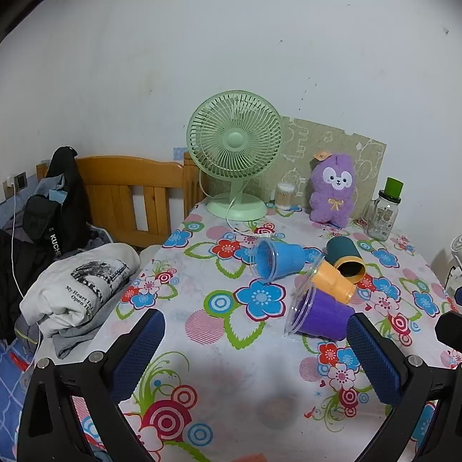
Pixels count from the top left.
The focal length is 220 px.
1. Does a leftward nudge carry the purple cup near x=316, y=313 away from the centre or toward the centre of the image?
toward the centre
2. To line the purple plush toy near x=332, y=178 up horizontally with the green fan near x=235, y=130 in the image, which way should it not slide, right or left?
right
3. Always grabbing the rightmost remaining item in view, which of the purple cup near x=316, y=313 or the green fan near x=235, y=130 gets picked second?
the green fan
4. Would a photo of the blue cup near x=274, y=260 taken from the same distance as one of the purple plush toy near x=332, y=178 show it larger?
no
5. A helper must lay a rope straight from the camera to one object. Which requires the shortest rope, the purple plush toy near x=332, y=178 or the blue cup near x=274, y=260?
the blue cup
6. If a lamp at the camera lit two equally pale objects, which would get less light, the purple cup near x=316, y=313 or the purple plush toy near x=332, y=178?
the purple plush toy
